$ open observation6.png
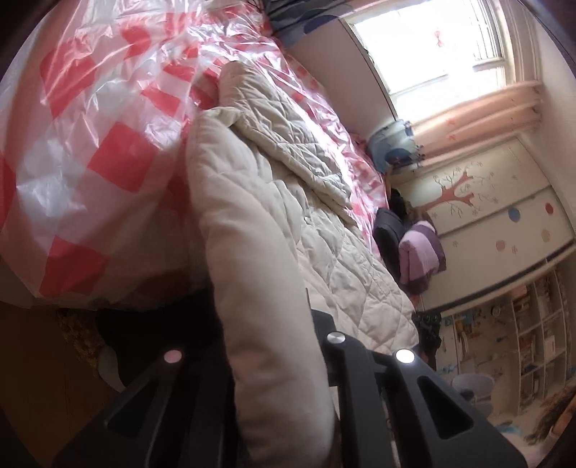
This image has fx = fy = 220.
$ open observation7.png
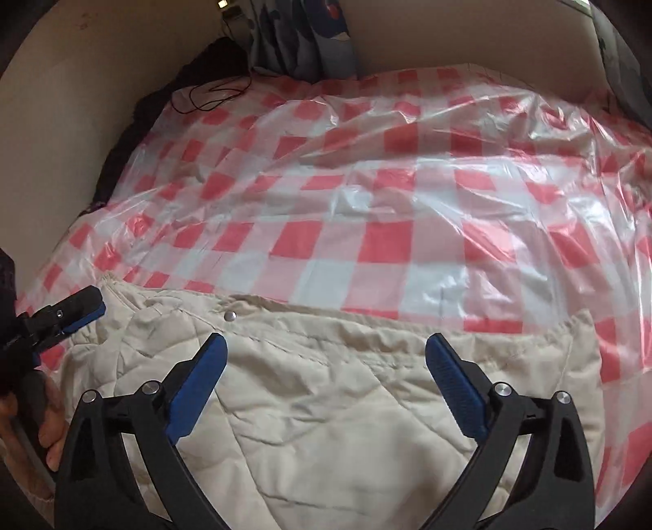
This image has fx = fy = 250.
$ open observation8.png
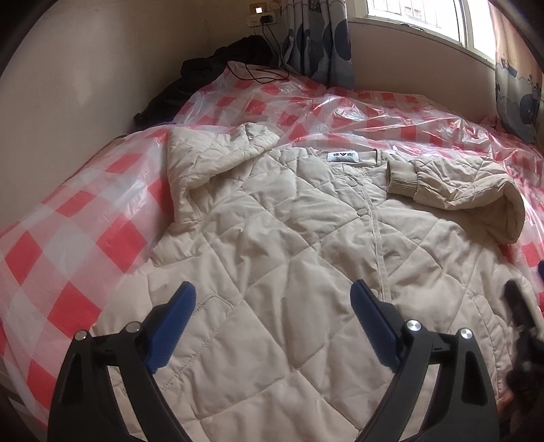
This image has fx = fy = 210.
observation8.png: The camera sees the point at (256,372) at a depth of 14 cm.
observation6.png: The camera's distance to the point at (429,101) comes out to 116 cm.
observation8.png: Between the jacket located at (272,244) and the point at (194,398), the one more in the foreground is the point at (194,398).
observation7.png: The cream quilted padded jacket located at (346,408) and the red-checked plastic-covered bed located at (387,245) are 15 cm apart.
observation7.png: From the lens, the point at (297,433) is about 14 cm away.
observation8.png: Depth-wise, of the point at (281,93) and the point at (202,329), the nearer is the point at (202,329).
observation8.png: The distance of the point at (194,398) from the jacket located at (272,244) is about 18 cm.
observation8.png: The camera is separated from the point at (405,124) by 50 cm.
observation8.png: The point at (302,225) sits 26 cm from the camera.
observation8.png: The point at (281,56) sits 67 cm from the camera.
